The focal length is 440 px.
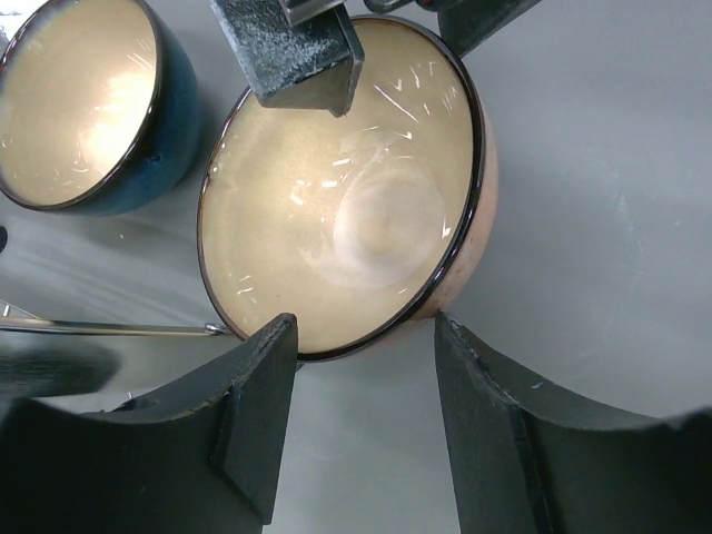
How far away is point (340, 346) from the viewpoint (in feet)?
0.48

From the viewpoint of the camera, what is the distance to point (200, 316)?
252 mm

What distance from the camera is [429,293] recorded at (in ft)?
0.40

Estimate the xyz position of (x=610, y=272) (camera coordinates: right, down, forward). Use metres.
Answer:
(0.107, 0.002, 0.185)

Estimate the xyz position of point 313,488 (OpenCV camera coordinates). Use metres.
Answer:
(-0.024, 0.111, 0.216)

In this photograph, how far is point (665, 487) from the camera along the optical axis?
3.8 cm

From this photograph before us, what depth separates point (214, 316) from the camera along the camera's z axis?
0.817ft

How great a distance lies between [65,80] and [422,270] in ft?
0.75

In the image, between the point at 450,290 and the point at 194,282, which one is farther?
the point at 194,282

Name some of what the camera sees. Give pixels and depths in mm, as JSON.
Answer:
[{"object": "teal-blue bowl", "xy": [78, 100], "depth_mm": 243}, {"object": "pinkish-tan bowl", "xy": [346, 223], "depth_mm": 204}, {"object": "table", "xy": [601, 223], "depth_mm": 189}]

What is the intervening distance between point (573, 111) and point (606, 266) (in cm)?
7.3

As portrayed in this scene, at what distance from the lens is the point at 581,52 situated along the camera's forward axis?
0.659 ft

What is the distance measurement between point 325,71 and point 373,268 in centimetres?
11.1

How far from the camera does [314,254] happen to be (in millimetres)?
199

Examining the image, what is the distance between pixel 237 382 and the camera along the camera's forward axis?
89mm

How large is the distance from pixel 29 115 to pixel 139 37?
0.247 ft

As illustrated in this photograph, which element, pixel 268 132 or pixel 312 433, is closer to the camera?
pixel 268 132
